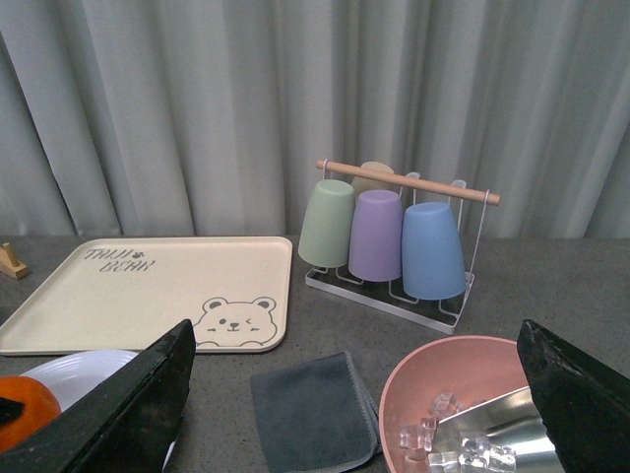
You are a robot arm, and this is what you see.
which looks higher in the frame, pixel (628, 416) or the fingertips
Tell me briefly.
In the frame, the fingertips appear higher than pixel (628, 416).
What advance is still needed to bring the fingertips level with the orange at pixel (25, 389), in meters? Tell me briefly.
About 0.154 meters along the axis.
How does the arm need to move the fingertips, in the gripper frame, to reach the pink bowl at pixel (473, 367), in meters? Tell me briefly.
Roughly 0.148 meters right, 0.232 meters down and 0.197 meters forward.
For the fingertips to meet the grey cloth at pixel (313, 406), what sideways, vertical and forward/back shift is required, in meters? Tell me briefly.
Estimate: 0.011 meters left, 0.295 meters down and 0.200 meters forward.
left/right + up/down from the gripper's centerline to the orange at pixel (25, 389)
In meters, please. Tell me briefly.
0.264 meters left and 0.215 meters down, then it's aligned.
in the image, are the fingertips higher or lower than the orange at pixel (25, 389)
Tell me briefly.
In the image, the fingertips appear higher than the orange at pixel (25, 389).
